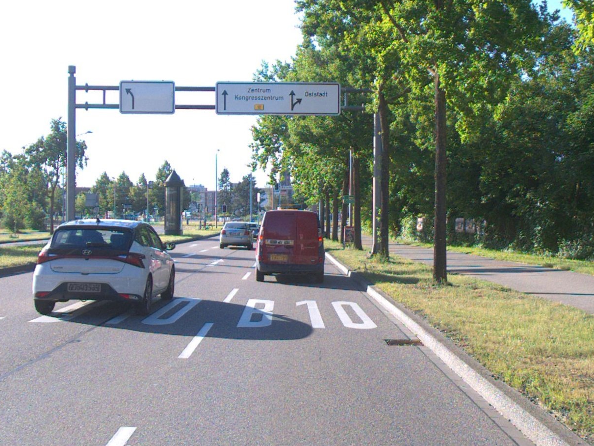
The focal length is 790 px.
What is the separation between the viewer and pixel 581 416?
5.64 m

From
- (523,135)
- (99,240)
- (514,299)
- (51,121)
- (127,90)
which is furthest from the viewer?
(51,121)

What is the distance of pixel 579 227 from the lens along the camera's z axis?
34.9 meters

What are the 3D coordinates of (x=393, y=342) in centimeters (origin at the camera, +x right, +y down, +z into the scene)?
(121, 144, 998)

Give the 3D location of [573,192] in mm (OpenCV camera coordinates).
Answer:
(13127, -1398, 37441)

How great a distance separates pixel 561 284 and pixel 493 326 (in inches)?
288

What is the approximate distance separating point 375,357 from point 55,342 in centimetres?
383

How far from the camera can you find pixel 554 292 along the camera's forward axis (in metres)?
15.3

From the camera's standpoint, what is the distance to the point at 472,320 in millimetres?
10866

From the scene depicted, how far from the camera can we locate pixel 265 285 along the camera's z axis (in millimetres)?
18284

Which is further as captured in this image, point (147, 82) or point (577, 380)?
point (147, 82)

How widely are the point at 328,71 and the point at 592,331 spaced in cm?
2747

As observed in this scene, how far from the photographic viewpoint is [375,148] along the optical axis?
32.1 m

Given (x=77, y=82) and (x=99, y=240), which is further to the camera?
(x=77, y=82)

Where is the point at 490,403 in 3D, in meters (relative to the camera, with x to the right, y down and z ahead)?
(1.66, 1.46, 6.74)

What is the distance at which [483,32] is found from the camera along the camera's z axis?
1519 centimetres

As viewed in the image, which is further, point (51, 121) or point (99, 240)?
point (51, 121)

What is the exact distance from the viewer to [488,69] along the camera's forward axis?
15.5 meters

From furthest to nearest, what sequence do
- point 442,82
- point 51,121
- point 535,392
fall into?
point 51,121 > point 442,82 > point 535,392

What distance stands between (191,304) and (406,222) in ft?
141

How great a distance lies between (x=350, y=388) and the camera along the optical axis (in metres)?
7.25

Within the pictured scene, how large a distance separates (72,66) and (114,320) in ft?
73.7

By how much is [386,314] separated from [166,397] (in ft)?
22.2
